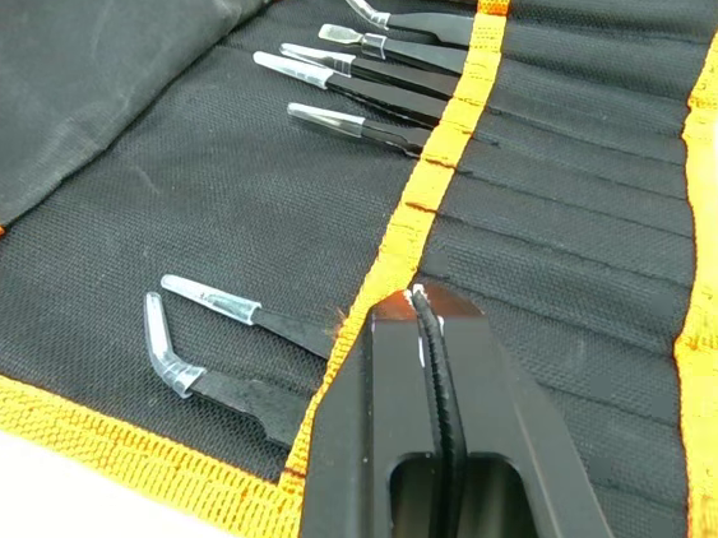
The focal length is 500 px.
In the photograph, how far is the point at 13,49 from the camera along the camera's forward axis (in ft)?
0.483

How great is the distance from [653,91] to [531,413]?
12.5cm

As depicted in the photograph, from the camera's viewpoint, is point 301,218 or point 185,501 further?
point 301,218

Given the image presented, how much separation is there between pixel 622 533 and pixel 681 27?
0.143 metres

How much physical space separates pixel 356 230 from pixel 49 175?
8.3cm

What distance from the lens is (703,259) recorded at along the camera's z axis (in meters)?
0.113

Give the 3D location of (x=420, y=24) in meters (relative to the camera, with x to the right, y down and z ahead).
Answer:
(0.020, -0.078, 0.159)

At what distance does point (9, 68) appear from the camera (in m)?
0.144

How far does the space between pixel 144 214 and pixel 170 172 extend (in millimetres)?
15

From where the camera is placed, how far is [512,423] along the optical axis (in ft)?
0.203

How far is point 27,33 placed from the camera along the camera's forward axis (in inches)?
5.89

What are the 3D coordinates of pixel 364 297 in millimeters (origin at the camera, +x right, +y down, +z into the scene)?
(1, 7, 117)

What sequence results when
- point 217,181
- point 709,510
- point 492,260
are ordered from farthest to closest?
point 217,181
point 492,260
point 709,510

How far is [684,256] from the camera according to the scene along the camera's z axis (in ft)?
0.373

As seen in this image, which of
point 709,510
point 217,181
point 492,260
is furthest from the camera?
point 217,181

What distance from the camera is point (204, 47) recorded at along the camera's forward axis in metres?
0.157

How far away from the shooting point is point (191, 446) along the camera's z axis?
96 mm

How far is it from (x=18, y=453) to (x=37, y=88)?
0.100 meters

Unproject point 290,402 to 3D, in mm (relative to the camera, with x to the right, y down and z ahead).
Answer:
(-14, 27, 101)

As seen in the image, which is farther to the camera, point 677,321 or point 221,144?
point 221,144

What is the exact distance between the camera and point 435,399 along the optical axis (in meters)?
0.063

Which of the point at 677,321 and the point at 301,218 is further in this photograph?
the point at 301,218

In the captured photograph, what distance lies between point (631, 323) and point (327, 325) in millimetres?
66
